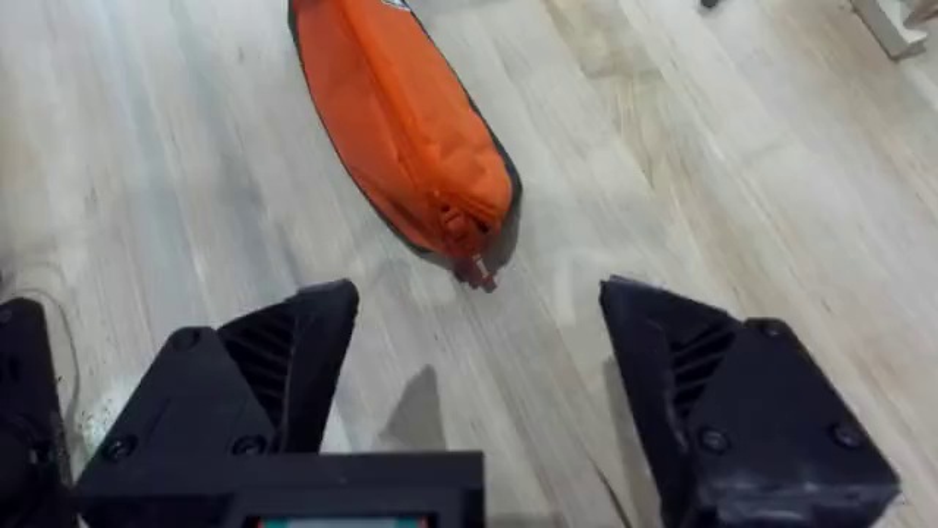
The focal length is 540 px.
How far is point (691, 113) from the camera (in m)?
0.345
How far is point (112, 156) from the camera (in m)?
0.371
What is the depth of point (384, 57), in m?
0.268
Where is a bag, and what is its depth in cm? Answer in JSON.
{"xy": [421, 153], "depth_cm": 25.9}
